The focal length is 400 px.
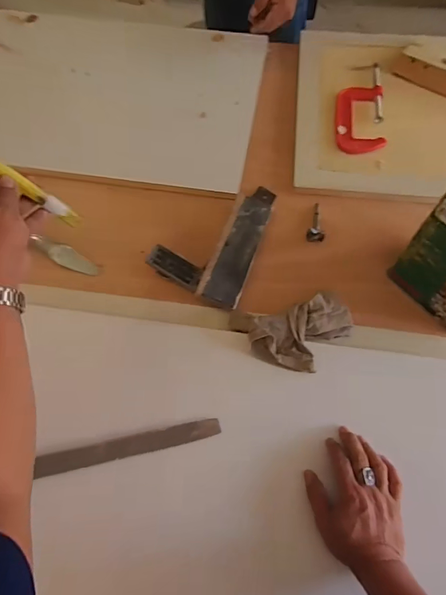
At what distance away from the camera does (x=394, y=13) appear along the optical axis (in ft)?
7.243

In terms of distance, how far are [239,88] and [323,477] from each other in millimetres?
780

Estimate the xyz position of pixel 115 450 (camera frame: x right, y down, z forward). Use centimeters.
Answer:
(-14.1, 20.3, 52.3)

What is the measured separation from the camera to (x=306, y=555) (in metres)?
0.516

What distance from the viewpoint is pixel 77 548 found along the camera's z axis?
466mm

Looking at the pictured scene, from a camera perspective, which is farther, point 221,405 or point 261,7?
point 261,7

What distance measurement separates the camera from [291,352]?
0.586m

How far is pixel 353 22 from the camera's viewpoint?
2.322m

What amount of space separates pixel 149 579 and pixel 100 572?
0.063m

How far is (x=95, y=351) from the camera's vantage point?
52.4 centimetres

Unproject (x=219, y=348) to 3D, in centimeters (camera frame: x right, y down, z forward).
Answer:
(-0.5, 7.8, 59.8)

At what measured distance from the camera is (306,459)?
1.825ft

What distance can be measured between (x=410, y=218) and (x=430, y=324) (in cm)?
17.8

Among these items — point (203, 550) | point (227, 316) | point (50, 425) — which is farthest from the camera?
point (227, 316)

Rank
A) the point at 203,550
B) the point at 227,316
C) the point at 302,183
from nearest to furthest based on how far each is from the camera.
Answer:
the point at 203,550 < the point at 227,316 < the point at 302,183

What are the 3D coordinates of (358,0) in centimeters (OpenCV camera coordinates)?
(76.9, -168.2, 223.3)

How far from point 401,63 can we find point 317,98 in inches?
7.90

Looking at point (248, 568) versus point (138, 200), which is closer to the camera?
point (248, 568)

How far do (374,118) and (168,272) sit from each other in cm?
51.7

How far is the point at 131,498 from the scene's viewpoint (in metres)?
0.516

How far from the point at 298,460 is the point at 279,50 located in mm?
893

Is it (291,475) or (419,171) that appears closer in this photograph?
(291,475)

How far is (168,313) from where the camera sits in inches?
24.53
